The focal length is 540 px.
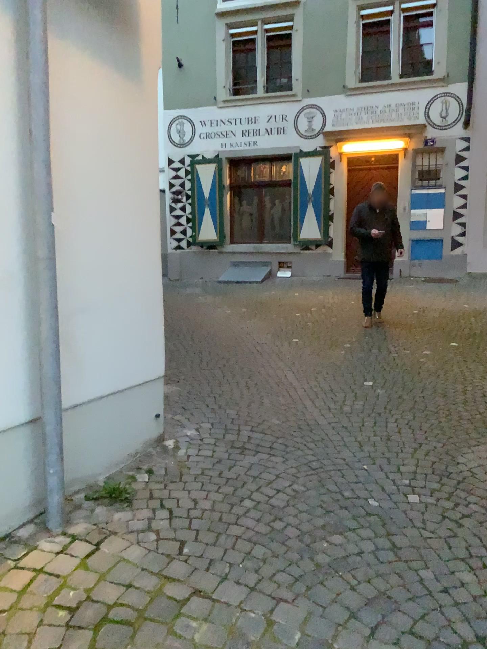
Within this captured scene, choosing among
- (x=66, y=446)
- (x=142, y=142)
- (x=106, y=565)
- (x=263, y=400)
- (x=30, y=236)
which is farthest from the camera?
(x=263, y=400)

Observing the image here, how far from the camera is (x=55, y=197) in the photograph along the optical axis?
7.38ft

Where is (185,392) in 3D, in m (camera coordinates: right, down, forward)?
(-0.42, 0.56, 3.97)

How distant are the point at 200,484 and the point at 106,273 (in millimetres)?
1120

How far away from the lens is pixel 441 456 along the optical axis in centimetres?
304

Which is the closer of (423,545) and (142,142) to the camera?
(423,545)

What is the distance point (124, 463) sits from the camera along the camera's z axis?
276 centimetres

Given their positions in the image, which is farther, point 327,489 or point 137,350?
point 137,350

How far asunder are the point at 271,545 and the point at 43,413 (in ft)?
3.44

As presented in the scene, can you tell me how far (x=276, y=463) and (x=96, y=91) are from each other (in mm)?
2072

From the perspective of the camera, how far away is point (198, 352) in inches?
197

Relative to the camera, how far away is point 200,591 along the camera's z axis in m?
1.86

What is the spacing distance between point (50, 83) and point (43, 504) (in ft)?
5.58

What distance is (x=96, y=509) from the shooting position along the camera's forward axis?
90.7 inches

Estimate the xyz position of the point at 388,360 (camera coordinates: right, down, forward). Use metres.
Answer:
(1.34, 0.39, 4.93)

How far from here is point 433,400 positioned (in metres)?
3.90

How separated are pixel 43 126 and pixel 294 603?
1966 mm

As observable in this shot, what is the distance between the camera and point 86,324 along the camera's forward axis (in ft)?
8.18

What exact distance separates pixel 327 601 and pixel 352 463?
1.16 metres

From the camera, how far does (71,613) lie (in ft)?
5.67

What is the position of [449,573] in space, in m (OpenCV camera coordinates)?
(0.79, 0.98, 2.06)

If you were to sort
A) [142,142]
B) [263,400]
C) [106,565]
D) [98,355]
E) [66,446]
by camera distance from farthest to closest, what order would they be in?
[263,400] > [142,142] > [98,355] > [66,446] > [106,565]

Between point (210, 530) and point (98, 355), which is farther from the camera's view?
point (98, 355)
